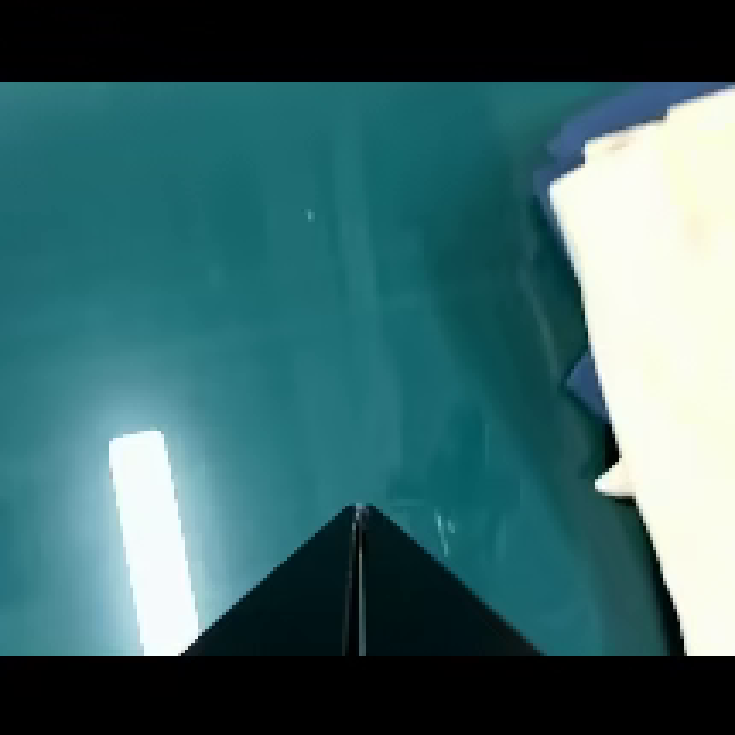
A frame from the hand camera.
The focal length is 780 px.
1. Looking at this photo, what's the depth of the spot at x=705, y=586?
Around 0.380 m.
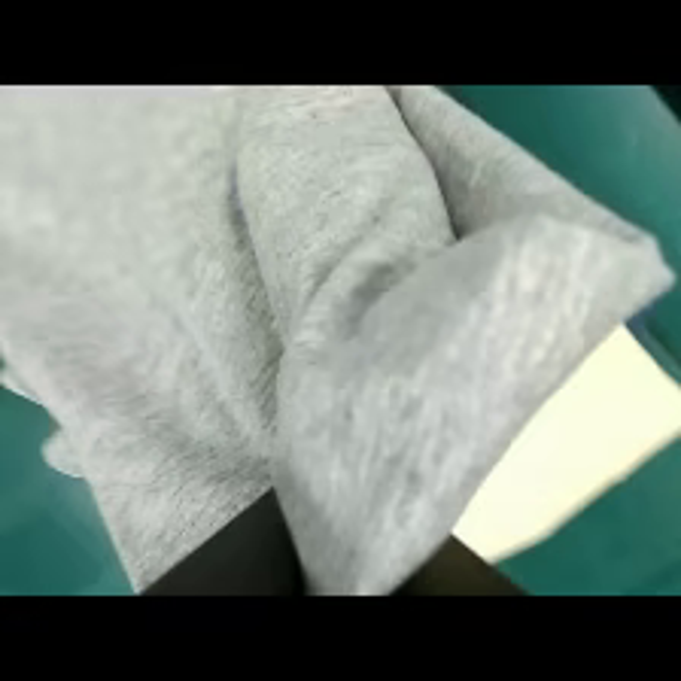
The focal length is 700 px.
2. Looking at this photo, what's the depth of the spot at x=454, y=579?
Around 0.107 m.
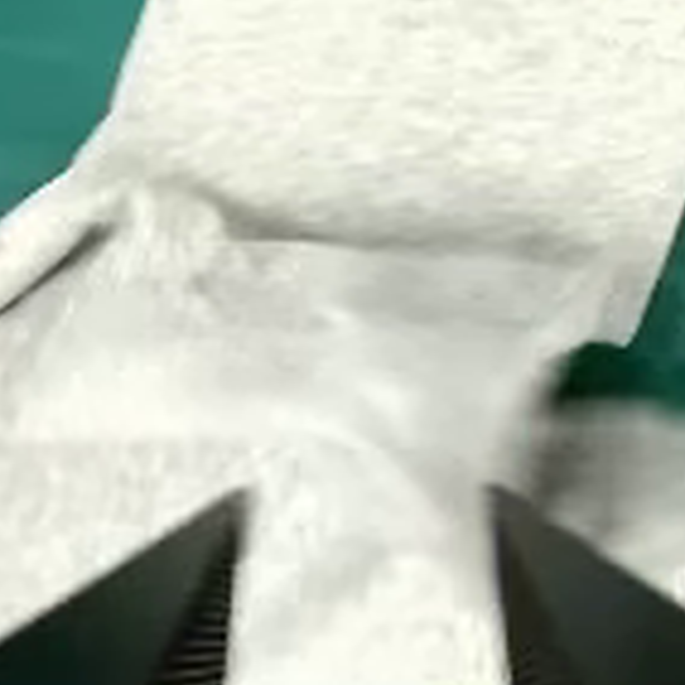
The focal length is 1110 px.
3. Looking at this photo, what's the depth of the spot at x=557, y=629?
Around 0.125 m.
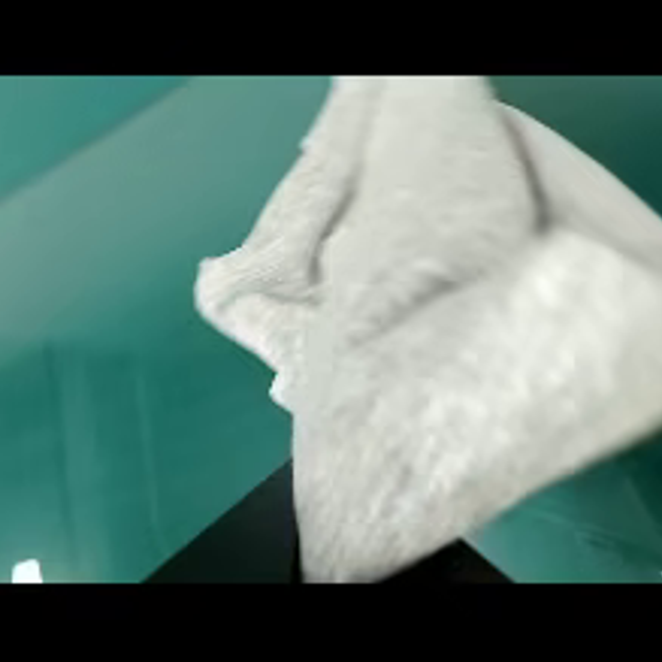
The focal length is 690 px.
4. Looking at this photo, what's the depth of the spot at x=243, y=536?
Around 0.117 m.
